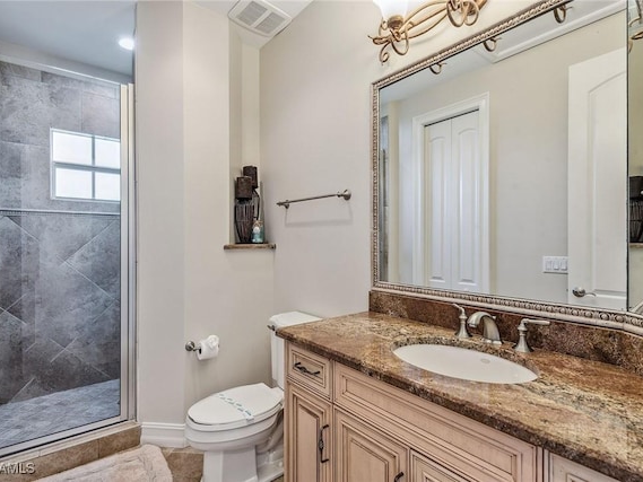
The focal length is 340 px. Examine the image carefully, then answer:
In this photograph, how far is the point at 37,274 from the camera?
2.24 meters

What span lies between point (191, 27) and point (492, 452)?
2.41 m

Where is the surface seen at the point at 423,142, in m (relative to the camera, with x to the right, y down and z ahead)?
(0.44, -0.42, 1.47)

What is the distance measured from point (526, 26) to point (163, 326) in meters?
2.21

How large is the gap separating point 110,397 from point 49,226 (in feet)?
3.97

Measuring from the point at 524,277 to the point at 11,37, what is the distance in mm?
3426

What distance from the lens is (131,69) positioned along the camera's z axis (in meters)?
2.76

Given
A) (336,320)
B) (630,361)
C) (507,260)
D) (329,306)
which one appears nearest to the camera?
(630,361)

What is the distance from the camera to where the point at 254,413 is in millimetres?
1635

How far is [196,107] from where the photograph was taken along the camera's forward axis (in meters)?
2.02

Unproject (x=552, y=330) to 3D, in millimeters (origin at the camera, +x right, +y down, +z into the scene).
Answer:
(711, 275, 1060)

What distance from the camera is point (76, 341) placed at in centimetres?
237

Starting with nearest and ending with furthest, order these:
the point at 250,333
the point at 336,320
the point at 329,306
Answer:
1. the point at 336,320
2. the point at 329,306
3. the point at 250,333

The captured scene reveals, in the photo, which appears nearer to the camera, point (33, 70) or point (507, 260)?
point (507, 260)

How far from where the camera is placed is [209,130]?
2.08 metres

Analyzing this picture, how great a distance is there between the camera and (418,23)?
1.42 metres

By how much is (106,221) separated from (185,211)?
2.45 ft

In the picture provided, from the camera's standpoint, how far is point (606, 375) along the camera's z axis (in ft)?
2.83

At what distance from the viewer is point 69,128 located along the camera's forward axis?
7.46 ft

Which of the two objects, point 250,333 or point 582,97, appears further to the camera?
point 250,333

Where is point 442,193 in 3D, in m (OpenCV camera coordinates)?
(0.50, -0.19, 1.41)

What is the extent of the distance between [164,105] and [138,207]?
0.63m

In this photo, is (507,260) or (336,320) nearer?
(507,260)
